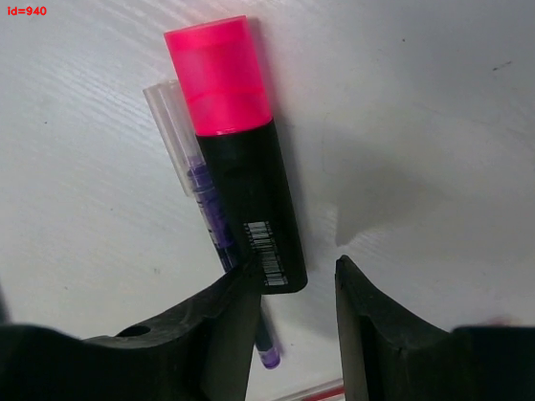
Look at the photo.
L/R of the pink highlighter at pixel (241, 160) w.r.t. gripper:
left
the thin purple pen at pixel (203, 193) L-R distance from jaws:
left: 36 millimeters
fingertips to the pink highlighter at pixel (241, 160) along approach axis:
13 millimeters
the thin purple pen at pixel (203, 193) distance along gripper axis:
17 millimeters
